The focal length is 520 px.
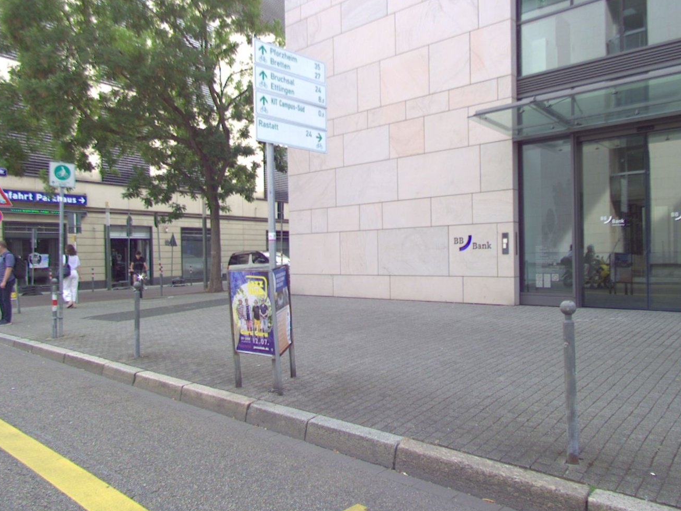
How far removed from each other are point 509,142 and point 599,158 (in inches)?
722

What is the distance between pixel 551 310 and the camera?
32.3 feet

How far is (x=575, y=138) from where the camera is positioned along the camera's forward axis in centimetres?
1017

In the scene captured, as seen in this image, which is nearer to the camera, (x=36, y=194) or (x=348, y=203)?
(x=348, y=203)

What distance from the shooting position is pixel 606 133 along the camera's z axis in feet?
32.6

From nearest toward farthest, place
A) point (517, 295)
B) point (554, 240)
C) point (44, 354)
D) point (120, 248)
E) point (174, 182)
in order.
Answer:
point (44, 354)
point (517, 295)
point (174, 182)
point (554, 240)
point (120, 248)

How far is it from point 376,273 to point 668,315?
20.8ft

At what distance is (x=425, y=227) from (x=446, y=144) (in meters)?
1.87

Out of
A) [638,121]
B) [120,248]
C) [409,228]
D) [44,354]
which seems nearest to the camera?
[44,354]

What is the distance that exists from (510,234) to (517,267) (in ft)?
2.17

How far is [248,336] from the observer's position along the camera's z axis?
8384 millimetres

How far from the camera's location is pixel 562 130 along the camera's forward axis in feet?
33.1

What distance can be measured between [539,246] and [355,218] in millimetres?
4704

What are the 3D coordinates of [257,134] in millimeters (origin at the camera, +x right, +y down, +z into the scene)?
(-828, -1167, 5178)

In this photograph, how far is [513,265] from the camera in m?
10.8

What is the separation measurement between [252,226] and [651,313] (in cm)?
3106

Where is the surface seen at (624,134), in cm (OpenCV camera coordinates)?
(530, -219, 980)

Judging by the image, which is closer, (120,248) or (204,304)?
(204,304)

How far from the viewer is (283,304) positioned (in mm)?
5531

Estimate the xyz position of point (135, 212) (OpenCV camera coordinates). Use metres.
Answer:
(-11.89, -2.41, 30.25)

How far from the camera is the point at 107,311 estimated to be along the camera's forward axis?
12926 mm

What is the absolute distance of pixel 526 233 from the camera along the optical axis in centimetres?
1113

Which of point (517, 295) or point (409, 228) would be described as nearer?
point (517, 295)
